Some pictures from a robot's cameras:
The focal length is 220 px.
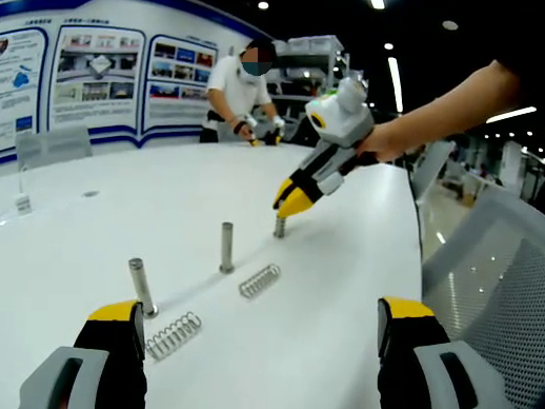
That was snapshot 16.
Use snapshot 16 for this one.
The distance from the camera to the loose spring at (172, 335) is 0.143 m.
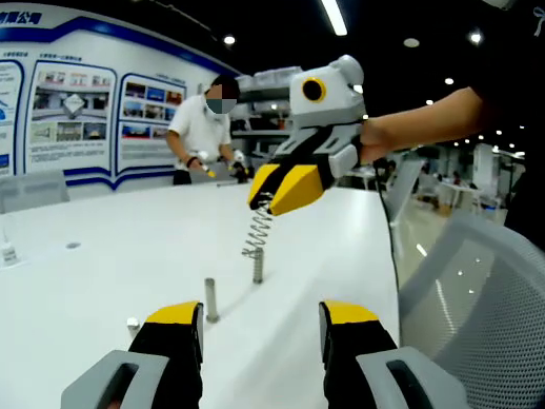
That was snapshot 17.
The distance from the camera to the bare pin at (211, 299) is 0.229 m.
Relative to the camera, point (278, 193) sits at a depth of 0.165 m.
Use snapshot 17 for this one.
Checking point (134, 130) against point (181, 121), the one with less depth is point (181, 121).
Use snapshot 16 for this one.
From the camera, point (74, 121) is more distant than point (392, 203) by 0.711 m.
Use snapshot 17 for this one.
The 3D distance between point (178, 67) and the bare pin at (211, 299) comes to 2.952 m.
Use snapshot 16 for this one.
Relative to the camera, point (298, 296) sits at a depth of 0.215 m.
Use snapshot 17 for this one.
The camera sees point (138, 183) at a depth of 2.152 m.
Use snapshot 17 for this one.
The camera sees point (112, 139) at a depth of 1.752 m.
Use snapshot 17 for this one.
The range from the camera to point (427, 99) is 3.783 m.
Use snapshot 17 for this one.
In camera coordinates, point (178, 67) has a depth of 2.260 m.
